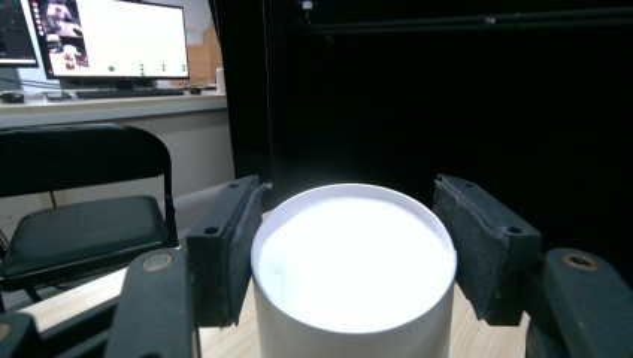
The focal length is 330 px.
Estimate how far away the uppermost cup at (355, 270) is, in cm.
8.2
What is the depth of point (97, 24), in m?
1.43
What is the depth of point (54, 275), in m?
0.83
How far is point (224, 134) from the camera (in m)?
1.73
